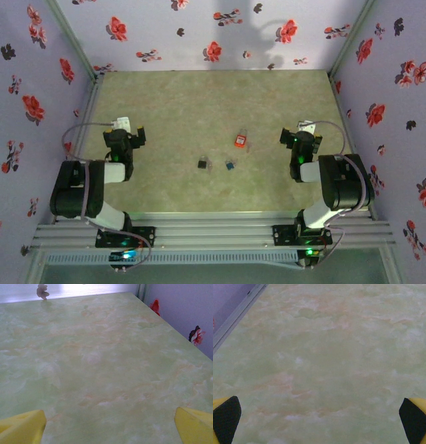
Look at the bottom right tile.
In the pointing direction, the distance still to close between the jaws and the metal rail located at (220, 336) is 19.3 cm.
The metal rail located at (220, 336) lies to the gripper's left.
